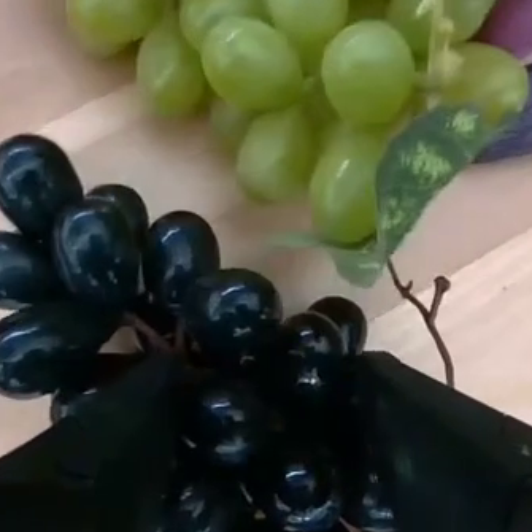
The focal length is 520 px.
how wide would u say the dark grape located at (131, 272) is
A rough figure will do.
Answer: 2 centimeters
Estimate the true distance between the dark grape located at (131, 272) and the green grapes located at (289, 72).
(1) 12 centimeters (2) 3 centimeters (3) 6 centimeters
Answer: 3
